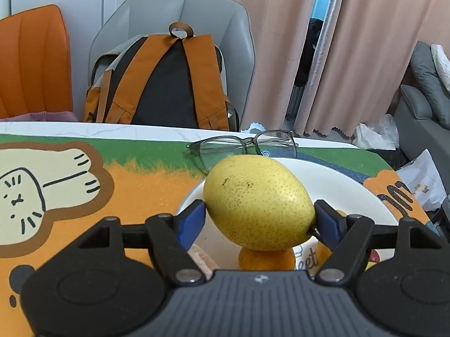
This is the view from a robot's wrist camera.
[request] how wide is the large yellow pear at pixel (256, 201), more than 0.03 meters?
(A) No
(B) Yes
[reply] B
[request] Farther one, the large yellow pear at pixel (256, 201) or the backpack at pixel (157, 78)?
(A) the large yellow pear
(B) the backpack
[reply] B
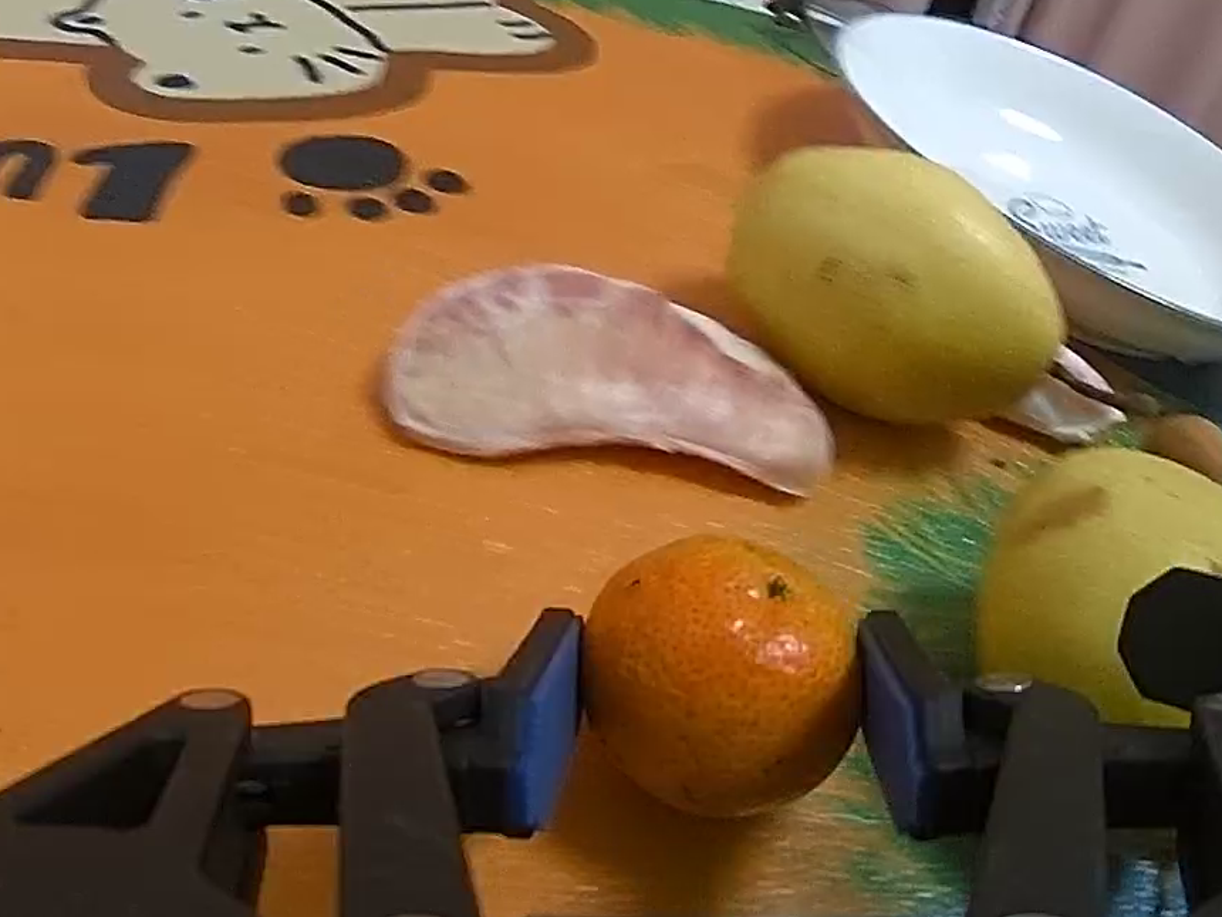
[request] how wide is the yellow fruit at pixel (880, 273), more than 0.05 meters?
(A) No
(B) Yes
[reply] B
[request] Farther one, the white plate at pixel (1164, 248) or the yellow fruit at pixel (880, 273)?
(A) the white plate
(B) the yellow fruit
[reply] A
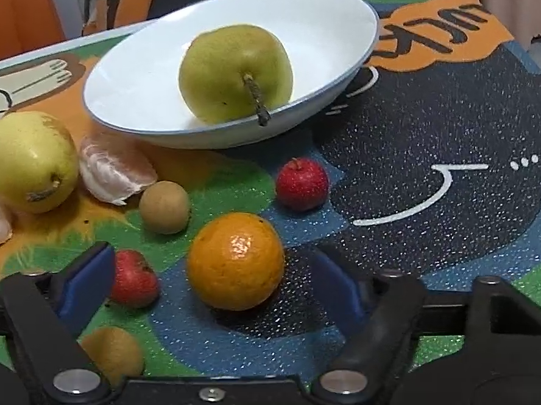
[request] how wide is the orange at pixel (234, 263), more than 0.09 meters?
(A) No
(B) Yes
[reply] A
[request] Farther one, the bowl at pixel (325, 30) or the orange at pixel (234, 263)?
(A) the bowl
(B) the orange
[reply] A
